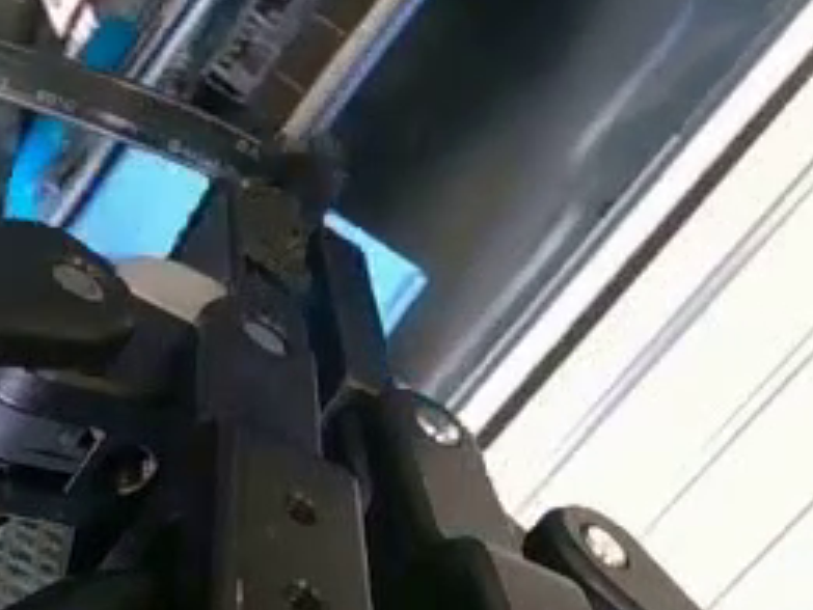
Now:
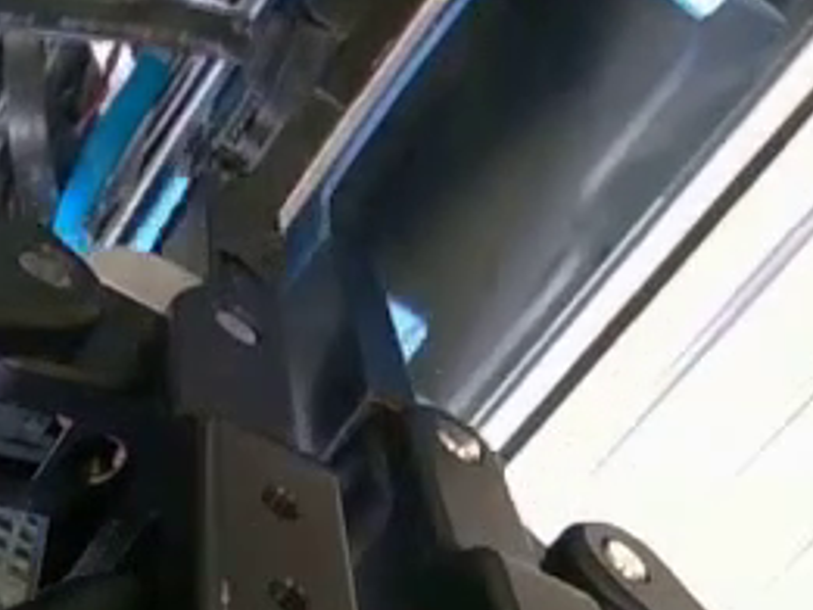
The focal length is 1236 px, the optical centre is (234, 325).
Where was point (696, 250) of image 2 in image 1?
[709, 194]
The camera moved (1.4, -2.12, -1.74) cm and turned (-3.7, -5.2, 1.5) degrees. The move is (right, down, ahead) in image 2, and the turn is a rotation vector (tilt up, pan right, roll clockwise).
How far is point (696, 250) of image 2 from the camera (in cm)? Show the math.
Match in image 1: (709, 194)
Lens distortion: small
Without the rotation = (709, 194) rotated by (3.7, 5.2, -1.5) degrees = (843, 91)
Disparity in y = 91 - 250 = -159 px
Pixels from centre = 91 - 325 = -234 px
Depth = (focal length × move down - pixels from centre × move ahead) / disparity = (1236 × (-2.12) - (-234) × (-1.74)) / (-159) = (-2620.32 - 407.16) / (-159) = -3027.48 / (-159) = 19.0 cm
